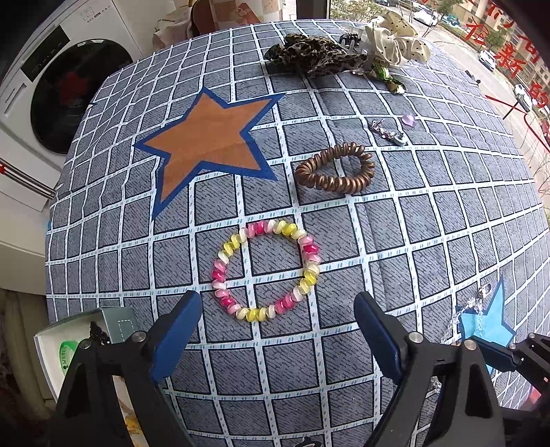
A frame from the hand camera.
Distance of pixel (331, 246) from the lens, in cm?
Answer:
14.2 centimeters
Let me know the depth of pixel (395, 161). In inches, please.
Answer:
6.1 inches
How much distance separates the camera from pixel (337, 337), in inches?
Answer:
5.0 inches
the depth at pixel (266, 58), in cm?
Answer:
19.0 centimeters
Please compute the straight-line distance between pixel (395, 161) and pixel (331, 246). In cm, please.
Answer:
9.7 centimeters
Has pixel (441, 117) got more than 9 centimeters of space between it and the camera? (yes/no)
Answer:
yes
